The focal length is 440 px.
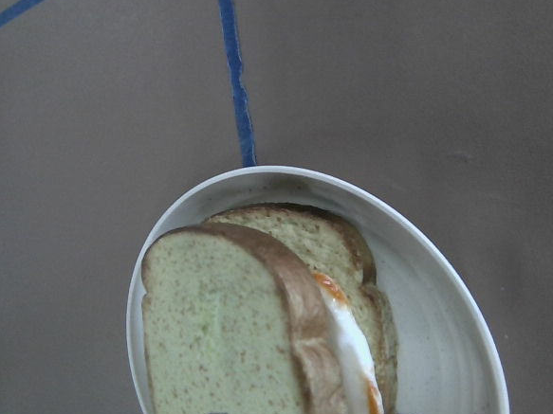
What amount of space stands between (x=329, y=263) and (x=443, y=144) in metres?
0.073

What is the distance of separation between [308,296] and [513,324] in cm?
9.3

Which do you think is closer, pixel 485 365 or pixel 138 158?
pixel 485 365

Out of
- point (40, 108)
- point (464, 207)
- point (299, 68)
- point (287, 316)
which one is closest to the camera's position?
point (287, 316)

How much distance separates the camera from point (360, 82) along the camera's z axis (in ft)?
0.684

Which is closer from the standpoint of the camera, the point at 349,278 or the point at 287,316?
the point at 287,316

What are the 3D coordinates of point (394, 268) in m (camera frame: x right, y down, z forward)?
(0.054, 0.028, 0.202)

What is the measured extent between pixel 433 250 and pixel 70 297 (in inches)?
10.89

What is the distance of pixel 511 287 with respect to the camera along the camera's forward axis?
0.187m

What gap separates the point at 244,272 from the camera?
169mm

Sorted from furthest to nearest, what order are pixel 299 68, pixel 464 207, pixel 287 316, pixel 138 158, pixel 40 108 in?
1. pixel 40 108
2. pixel 138 158
3. pixel 299 68
4. pixel 464 207
5. pixel 287 316

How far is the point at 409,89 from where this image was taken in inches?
7.80

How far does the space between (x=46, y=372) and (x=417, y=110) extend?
35.2 cm

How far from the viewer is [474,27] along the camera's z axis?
0.183 metres

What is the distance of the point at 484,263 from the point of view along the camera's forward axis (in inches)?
7.52

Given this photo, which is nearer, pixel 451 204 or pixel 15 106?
pixel 451 204

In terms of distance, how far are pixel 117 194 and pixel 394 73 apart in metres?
0.198

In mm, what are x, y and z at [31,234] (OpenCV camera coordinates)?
(-198, 22, 353)

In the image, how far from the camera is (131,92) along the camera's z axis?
0.927 ft

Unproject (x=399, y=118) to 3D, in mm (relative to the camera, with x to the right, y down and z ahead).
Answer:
(57, -41, 202)

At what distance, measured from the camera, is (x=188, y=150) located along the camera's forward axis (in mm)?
264

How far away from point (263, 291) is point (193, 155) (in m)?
0.124

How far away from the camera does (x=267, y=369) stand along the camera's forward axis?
0.168 m
